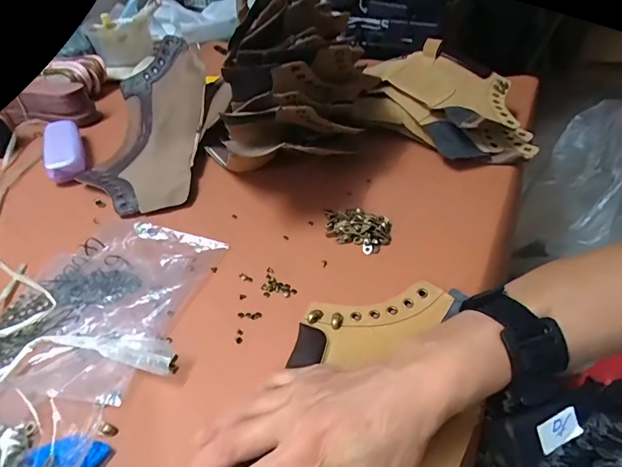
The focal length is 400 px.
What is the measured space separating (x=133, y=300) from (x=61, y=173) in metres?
0.247

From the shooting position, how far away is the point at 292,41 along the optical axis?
1.303 feet

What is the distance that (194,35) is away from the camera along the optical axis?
0.876 meters

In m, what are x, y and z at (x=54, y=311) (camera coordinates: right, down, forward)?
(-0.234, 0.071, 0.364)

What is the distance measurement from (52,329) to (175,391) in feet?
0.439

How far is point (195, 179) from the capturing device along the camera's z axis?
19.59 inches

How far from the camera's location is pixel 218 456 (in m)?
0.225

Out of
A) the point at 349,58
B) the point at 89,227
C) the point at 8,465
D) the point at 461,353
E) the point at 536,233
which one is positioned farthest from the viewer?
the point at 536,233

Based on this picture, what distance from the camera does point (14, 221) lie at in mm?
462

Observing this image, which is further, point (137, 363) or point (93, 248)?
point (93, 248)

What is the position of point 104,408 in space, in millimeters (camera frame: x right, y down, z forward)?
(-151, 128, 292)

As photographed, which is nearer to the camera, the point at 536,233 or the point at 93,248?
the point at 93,248

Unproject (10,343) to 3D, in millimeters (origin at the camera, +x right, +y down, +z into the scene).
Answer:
(-258, 95, 344)

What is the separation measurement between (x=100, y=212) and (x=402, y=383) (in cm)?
40.5

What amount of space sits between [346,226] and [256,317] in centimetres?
13.4

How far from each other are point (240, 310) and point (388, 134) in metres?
0.311

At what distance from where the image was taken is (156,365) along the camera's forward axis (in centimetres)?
30.3

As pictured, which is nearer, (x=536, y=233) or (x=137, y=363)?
(x=137, y=363)

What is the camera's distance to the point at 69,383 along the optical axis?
12.06 inches

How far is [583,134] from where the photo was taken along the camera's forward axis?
661mm

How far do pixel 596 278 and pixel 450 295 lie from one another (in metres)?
0.120

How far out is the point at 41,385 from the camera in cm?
30.7

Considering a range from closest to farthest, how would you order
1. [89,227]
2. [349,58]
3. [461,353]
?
[461,353] < [349,58] < [89,227]
